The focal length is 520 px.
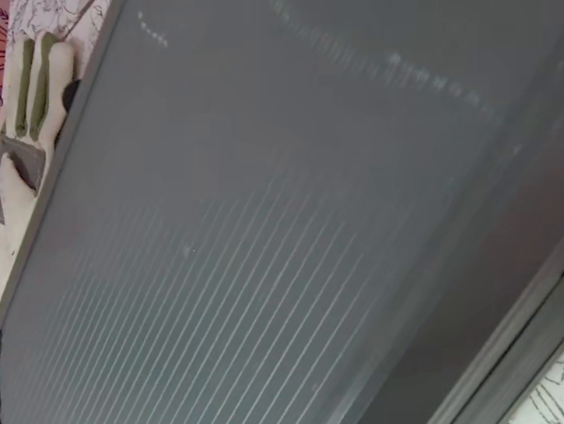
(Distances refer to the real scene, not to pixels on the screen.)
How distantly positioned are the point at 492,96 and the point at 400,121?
24 millimetres

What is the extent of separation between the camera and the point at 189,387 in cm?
17.3

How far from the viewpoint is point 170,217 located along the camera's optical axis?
0.634 ft

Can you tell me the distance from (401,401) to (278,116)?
86 millimetres

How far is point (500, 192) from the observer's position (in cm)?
11.3

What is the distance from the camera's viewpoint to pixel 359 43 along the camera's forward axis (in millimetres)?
147

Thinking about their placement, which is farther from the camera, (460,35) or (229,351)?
(229,351)

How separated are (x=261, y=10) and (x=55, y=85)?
36.7 cm

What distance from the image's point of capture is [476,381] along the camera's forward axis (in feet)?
0.42

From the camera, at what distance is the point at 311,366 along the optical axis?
140 millimetres

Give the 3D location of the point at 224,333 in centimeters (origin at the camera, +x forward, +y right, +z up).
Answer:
(16.6, -1.8, -3.7)

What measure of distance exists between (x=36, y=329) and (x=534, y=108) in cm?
23.0

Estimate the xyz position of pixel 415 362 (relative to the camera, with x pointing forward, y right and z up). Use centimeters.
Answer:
(12.1, 3.2, -3.4)

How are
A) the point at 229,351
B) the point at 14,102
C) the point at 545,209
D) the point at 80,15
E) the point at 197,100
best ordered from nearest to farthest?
the point at 545,209 < the point at 229,351 < the point at 197,100 < the point at 80,15 < the point at 14,102

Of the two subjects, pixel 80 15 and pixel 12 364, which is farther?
pixel 80 15

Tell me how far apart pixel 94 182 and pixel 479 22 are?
168mm

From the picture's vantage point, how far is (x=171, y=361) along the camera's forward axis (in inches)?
7.14

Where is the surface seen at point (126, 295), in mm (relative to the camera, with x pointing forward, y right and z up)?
(206, -59, -31)

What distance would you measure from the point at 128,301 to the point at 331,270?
9.7 cm

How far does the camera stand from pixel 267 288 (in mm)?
156

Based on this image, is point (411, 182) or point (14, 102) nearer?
point (411, 182)

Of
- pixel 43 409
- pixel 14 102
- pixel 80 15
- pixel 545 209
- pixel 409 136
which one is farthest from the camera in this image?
pixel 14 102

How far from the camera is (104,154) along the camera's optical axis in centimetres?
23.1
